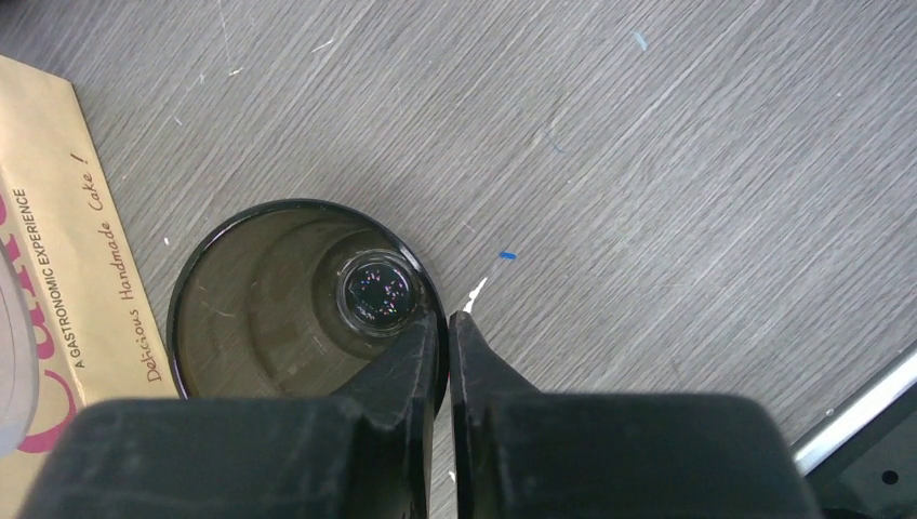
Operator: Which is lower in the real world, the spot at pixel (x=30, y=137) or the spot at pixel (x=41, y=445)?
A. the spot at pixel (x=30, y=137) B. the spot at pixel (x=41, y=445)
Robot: A
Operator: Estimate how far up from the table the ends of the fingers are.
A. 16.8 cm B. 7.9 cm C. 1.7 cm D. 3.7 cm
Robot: B
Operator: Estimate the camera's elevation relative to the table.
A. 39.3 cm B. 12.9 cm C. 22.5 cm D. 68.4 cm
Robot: C
